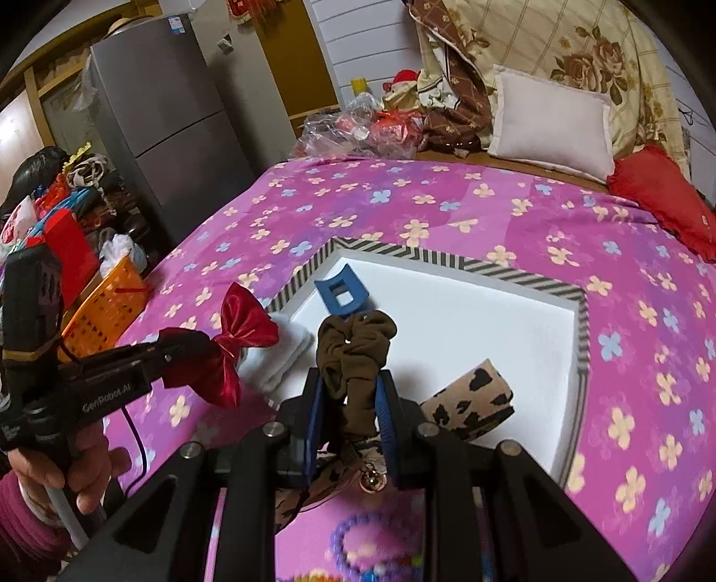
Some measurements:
In the real scene, the spot at (428, 318) and the spot at (322, 103) are separated by 1254 mm, point to point.
The distance between the camera and the spot at (398, 112) comes out to 753 mm.
Of the spot at (322, 103) and the spot at (424, 125), the one with the larger depth is the spot at (322, 103).
The estimated depth of the spot at (385, 507) from the camera is 171 mm.
Looking at the spot at (428, 318) and the spot at (378, 100), the camera sits closer to the spot at (428, 318).
The camera sees the spot at (513, 194) at a depth of 400 mm.
